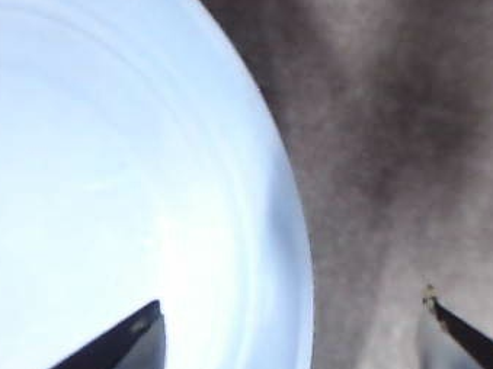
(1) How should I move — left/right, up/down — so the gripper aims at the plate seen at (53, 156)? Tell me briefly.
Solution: Move the gripper 6.7cm left and 1.6cm up.
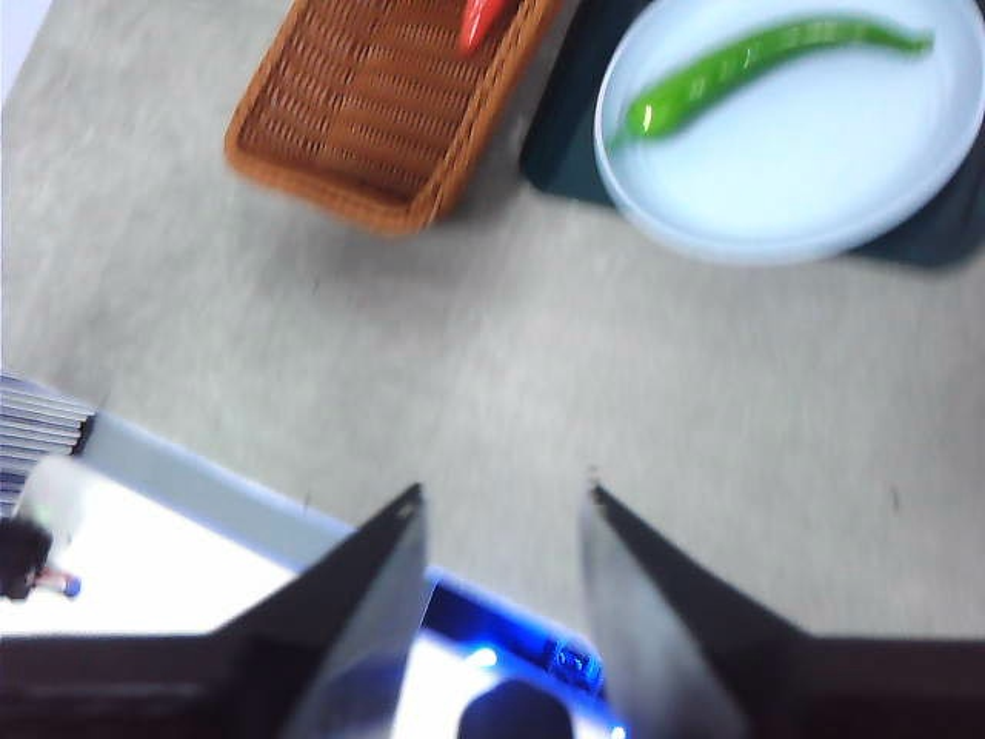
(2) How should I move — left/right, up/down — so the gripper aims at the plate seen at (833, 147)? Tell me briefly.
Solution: Move the gripper 18.1cm right and 4.6cm up.
